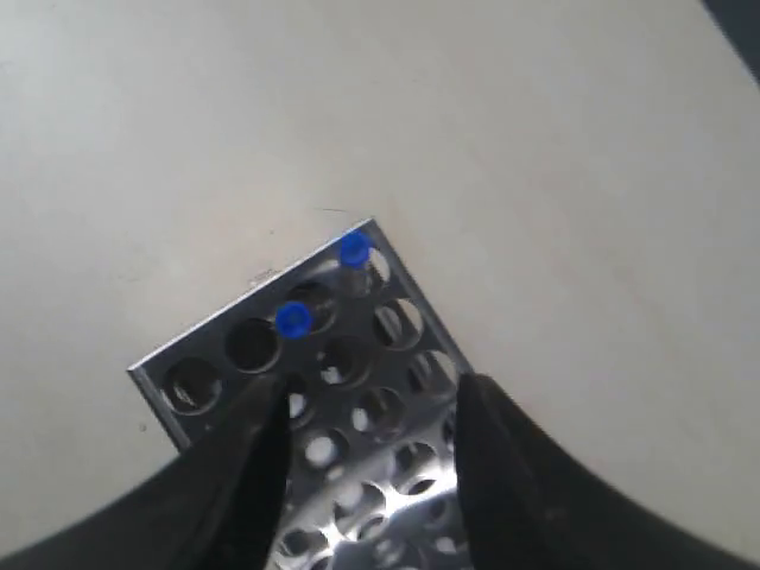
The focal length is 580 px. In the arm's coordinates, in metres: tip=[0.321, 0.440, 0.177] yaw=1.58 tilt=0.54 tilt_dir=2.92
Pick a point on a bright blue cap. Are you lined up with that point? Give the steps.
Bright blue cap: at (293, 320)
Where the gripper would land: (332, 388)
Gap right in the image ~ -0.017 m
Gap up in the image ~ 0.024 m
Image right, in the arm's axes = (cos(yaw), sin(yaw)) = (cos(1.58), sin(1.58)) = (-0.009, 1.000)
Image up, in the arm's axes = (-sin(yaw), cos(yaw)) = (-1.000, -0.009)
Move = gap right * image right + gap up * image up = -0.017 * (-0.009, 1.000) + 0.024 * (-1.000, -0.009) = (-0.024, -0.017) m
New position = tip + move = (0.321, 0.440) + (-0.024, -0.017) = (0.297, 0.423) m
Length of the move = sqrt((-0.024)**2 + (-0.017)**2) = 0.029 m
Lined up (within 0.02 m)? 0.029 >= 0.02, so no
